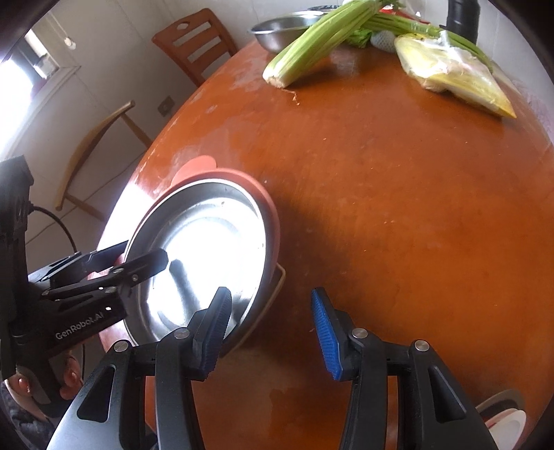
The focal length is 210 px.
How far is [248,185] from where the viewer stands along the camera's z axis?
0.144m

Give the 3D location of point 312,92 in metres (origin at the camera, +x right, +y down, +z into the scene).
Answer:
(0.052, -0.191, 0.232)

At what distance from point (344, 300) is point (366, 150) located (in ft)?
0.464

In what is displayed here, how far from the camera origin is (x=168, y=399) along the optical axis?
0.042 metres

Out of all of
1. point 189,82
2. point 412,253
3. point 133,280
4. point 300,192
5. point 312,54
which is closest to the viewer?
point 133,280

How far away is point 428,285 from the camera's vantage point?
0.419 ft

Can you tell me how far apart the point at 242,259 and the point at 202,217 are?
50 millimetres

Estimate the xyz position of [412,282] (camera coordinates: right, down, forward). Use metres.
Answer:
(0.103, 0.034, 0.132)

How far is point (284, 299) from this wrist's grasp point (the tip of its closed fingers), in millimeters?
26

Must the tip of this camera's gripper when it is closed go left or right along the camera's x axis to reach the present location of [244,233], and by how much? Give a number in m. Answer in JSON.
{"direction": "left", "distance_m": 0.021}

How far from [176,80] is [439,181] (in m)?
1.293

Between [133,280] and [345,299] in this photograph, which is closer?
[133,280]

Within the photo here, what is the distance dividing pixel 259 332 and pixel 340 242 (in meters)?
0.092

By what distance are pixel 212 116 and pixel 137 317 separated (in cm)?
26.5

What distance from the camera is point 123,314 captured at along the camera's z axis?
0.092m

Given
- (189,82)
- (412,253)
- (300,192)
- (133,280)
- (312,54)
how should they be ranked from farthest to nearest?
(189,82) > (312,54) > (300,192) > (412,253) > (133,280)

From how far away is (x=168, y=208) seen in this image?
16.5 centimetres

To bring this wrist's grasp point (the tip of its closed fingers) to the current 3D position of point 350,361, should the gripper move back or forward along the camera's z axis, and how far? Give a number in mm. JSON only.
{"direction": "back", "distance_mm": 63}

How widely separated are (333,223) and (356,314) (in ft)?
0.236

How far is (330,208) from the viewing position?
0.169 m

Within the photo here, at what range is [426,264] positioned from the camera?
0.133m

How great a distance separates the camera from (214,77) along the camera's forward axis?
12.70 inches

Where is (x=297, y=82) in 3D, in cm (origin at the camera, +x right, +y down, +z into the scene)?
(3.6, -22.1, 24.8)

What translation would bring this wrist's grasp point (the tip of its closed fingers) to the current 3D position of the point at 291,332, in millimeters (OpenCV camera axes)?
(12, 31, 13)

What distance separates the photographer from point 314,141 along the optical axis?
0.652 feet

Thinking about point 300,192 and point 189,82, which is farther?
point 189,82

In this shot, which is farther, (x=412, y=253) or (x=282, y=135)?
(x=282, y=135)
